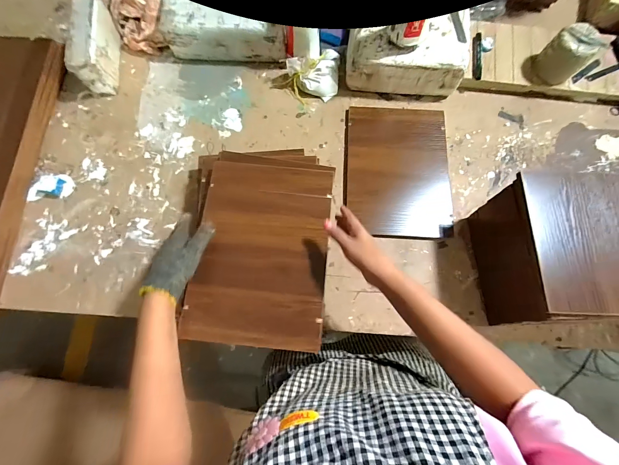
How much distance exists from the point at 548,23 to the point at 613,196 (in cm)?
65.0

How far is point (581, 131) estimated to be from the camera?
78.0 cm

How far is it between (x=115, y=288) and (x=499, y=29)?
1128 mm

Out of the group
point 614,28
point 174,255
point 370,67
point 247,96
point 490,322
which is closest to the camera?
point 174,255

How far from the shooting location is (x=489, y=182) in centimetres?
71.1

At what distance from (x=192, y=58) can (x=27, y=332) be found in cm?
158.3

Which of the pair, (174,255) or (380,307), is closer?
(174,255)

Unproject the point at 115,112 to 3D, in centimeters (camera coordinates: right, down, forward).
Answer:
(-48.7, -30.0, 72.9)

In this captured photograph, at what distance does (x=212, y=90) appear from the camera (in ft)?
2.46

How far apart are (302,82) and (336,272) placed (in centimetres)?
47.9

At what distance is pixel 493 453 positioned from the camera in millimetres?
227

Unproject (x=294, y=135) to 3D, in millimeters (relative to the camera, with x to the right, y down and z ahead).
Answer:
(-38, -241, 721)

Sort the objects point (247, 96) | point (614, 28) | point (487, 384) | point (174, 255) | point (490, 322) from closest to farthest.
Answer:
point (487, 384) < point (174, 255) < point (490, 322) < point (247, 96) < point (614, 28)

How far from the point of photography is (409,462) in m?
0.23

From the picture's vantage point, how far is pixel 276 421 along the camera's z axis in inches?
11.76

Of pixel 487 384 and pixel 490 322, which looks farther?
pixel 490 322

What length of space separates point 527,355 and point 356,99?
5.680 feet

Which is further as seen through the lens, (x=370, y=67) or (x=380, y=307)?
(x=370, y=67)

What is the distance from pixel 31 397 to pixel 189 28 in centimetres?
157.1

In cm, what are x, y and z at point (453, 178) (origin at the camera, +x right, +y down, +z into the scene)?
(34.9, -13.2, 70.4)

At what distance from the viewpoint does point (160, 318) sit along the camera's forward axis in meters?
0.41

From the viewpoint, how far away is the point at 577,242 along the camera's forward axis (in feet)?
1.57

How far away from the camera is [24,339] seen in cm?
143.1
